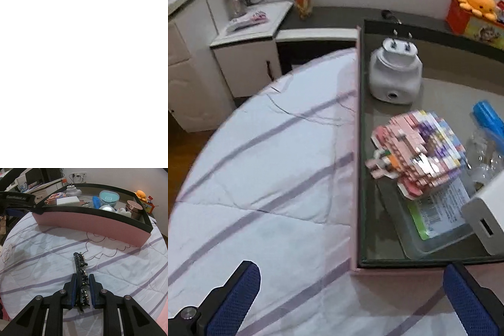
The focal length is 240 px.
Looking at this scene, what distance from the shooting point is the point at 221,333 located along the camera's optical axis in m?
0.063

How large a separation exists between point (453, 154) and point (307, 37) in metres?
0.900

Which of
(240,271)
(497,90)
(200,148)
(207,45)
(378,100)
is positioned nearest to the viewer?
(240,271)

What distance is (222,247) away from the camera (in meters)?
0.155

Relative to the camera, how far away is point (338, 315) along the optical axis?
0.133 metres

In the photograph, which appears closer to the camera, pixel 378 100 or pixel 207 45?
pixel 378 100

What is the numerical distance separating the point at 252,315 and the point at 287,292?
3.1cm

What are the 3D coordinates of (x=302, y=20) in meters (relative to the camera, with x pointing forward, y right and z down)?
(0.916, -0.158, -0.677)

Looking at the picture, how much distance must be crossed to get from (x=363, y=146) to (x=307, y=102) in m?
0.112

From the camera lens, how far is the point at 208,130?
112.5cm

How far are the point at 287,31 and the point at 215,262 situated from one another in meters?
0.974

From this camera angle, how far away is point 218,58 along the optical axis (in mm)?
887

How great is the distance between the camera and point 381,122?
0.205 meters

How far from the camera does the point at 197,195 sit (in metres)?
0.177

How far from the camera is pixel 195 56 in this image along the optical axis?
0.743m

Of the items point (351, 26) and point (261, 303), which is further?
point (351, 26)

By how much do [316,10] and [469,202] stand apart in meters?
1.185

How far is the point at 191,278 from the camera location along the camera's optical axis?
14.2 centimetres

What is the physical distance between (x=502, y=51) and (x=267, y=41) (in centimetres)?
87.3

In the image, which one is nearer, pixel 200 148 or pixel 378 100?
pixel 378 100

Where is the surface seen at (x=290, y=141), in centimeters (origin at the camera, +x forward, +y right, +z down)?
(20.0, -3.9, -2.3)

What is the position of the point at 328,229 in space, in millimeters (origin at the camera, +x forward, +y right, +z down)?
(163, -5, 43)

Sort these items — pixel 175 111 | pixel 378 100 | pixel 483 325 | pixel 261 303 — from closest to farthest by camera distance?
pixel 483 325 < pixel 261 303 < pixel 378 100 < pixel 175 111
